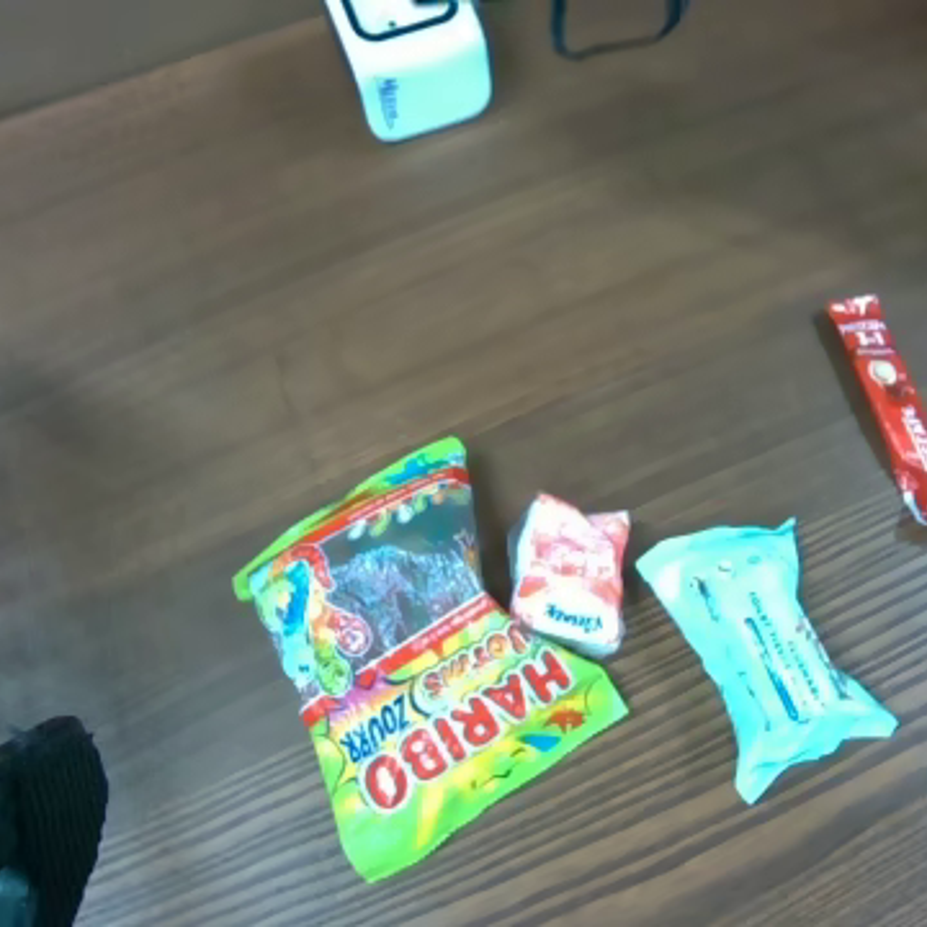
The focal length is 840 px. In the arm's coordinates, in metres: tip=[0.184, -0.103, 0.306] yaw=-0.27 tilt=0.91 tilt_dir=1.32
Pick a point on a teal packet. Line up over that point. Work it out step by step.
Teal packet: at (722, 570)
Spot straight below the gripper: (537, 845)
Offset right in the picture ~ 0.090 m
Offset up in the picture ~ 0.120 m
Picture right, in the arm's axes = (cos(yaw), sin(yaw)) = (cos(-0.27), sin(-0.27)) = (0.964, -0.267)
Picture up, in the arm's axes = (-sin(yaw), cos(yaw)) = (0.267, 0.964)
Move = offset right * picture right + offset up * picture up = 0.090 * (0.964, -0.267) + 0.120 * (0.267, 0.964) = (0.119, 0.092) m
Target = tip + move = (0.184, -0.103) + (0.119, 0.092) = (0.303, -0.011) m
Distance to move = sqrt(0.119**2 + 0.092**2) = 0.150 m
Lined up to begin with (within 0.02 m)? 0.150 >= 0.02, so no
